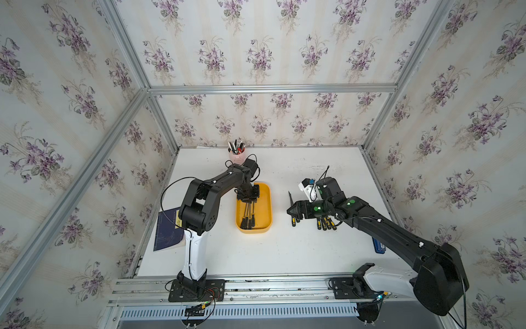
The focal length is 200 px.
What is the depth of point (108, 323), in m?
0.696
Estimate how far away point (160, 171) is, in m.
1.115
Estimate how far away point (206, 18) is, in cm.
77.5
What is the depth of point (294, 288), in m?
0.763
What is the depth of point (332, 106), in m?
1.075
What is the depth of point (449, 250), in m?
0.423
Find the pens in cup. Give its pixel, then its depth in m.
(234, 148), 1.091 m
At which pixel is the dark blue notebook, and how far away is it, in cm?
(167, 236), 87.0 cm
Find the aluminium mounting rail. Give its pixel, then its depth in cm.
(280, 290), 76.3 cm
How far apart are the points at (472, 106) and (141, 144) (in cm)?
130.1
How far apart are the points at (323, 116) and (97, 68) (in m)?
1.005
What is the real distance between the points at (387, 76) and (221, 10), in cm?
78.7
